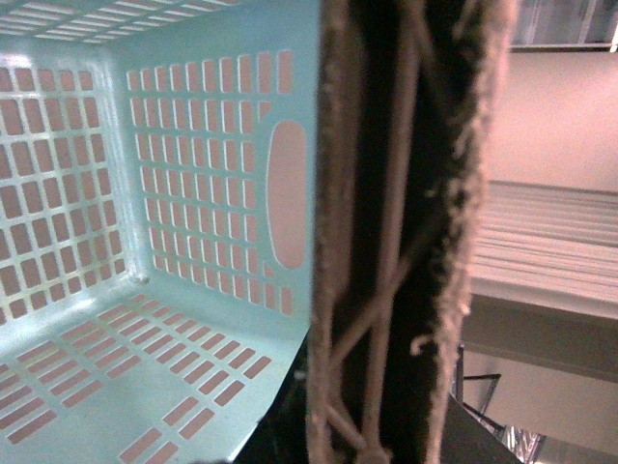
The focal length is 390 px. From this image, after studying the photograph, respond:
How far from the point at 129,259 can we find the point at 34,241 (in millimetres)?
77

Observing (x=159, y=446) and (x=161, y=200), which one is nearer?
(x=159, y=446)

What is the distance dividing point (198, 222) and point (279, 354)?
0.12 metres

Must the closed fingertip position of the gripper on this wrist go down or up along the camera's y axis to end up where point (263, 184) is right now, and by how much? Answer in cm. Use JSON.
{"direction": "up", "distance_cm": 5.7}

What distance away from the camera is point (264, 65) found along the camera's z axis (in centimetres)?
22.9

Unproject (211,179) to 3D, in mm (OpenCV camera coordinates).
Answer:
(-71, -42, 282)

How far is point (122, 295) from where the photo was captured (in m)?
0.34

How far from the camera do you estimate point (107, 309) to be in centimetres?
32.1

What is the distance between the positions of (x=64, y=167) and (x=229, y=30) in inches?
6.23

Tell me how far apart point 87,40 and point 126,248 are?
0.16 m

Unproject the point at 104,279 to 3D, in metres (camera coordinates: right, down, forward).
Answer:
(-0.173, 0.036, 0.325)

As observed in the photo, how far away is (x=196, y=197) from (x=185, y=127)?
2.06 inches

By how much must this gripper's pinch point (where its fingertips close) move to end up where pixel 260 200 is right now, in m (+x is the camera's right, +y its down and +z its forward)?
(-0.042, -0.047, 0.166)

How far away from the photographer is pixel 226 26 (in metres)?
0.23

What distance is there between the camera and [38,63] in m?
0.25

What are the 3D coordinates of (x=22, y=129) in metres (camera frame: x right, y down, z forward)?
(-0.189, -0.072, 0.253)

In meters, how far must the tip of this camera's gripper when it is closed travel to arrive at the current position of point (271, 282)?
0.19

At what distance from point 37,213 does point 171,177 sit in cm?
9.6

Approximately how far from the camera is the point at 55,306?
0.975ft

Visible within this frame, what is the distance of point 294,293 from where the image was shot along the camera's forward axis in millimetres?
281

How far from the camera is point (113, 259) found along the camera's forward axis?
327 mm

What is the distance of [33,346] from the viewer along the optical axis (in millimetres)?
283
